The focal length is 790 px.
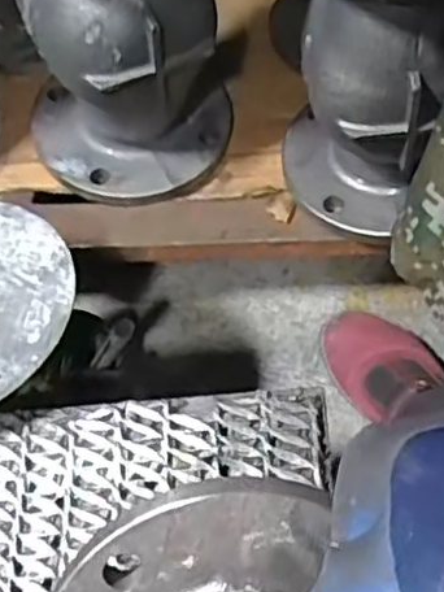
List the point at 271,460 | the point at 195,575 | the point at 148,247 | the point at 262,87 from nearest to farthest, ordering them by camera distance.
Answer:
the point at 195,575, the point at 271,460, the point at 148,247, the point at 262,87

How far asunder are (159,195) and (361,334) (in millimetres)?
219

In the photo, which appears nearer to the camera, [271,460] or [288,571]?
[288,571]

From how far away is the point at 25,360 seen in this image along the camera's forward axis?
0.51 meters

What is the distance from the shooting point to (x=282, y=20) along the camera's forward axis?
80.1cm

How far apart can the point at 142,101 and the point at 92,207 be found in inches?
5.22

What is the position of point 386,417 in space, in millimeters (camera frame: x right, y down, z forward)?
(141, 104, 676)

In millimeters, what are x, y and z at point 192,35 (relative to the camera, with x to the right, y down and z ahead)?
(-21, -188, 567)

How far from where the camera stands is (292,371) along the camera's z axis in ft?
2.49

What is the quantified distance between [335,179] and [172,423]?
270mm

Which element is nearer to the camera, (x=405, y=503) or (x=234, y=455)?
(x=405, y=503)

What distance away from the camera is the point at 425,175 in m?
0.55

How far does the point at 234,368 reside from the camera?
769 mm

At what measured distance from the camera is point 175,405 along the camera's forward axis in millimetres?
529

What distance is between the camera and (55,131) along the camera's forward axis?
700 millimetres

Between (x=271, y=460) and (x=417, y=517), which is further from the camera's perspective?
(x=271, y=460)

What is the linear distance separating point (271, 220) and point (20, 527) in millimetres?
310

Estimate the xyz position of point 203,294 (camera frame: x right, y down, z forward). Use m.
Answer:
(-0.018, -0.003, 0.810)

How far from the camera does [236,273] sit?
81.7 cm

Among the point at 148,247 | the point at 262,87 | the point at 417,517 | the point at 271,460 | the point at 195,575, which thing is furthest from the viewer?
the point at 262,87

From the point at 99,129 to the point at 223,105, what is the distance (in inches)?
4.81

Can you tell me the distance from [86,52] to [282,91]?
0.25 metres

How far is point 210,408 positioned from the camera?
52.5 cm
